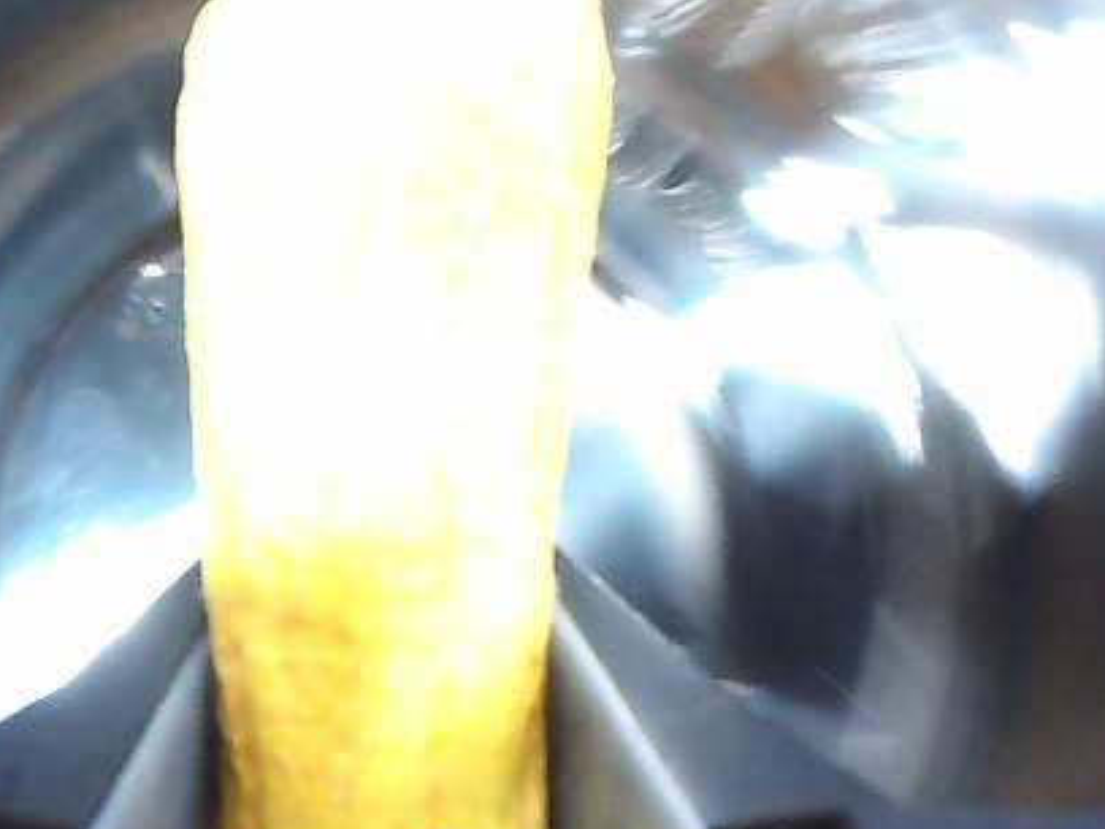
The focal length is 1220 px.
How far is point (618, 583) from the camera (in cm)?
22.6
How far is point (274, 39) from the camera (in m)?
0.085
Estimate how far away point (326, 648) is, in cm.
9.1
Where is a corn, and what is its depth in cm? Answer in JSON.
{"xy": [388, 372], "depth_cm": 8.7}
